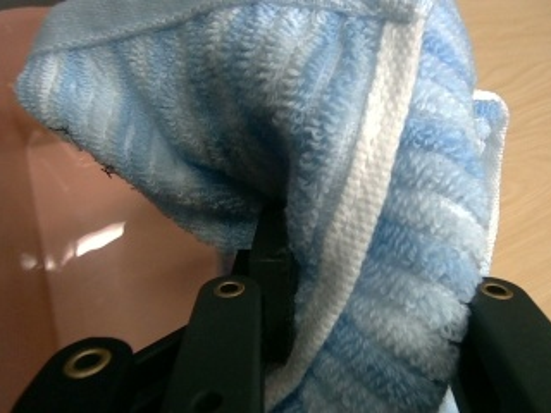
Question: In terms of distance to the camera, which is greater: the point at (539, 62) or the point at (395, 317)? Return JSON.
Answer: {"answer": "point at (539, 62)"}

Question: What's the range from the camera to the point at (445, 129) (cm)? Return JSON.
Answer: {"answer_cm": 6.7}

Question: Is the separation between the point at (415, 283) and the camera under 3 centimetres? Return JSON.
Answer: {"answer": false}

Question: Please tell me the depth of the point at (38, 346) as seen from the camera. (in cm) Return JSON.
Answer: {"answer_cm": 17.8}

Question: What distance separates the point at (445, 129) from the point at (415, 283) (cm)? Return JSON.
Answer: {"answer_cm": 2.9}

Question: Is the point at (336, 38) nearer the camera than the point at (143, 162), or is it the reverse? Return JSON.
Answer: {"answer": "point at (336, 38)"}

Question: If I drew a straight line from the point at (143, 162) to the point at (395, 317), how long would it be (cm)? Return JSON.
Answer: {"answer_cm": 6.6}

